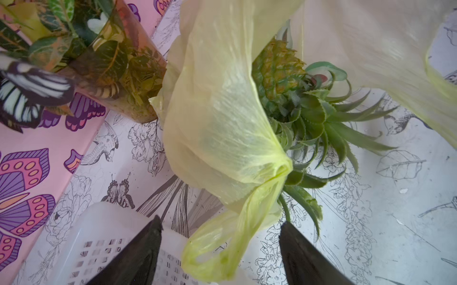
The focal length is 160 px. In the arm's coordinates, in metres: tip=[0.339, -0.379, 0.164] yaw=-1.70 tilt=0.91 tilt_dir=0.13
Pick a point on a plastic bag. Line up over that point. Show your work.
Plastic bag: pixel (216, 167)
Spot straight below the gripper: (255, 219)
Gap right in the picture: about -0.003 m
Gap up in the picture: about 0.036 m
Picture right, in the arm's axes = (cos(yaw), sin(yaw)) = (cos(-1.70), sin(-1.70)) = (-0.129, -0.992)
Picture up, in the arm's axes = (-sin(yaw), cos(yaw)) = (0.992, -0.129)
Move = gap right * picture right + gap up * picture up = -0.003 * (-0.129, -0.992) + 0.036 * (0.992, -0.129) = (0.036, -0.002) m
Target = tip + move = (0.339, -0.379) + (0.036, -0.002) = (0.375, -0.381) m
Length of the move = sqrt(0.036^2 + (-0.002)^2) = 0.036 m
Already lined up (within 0.02 m)? 0.036 >= 0.02, so no
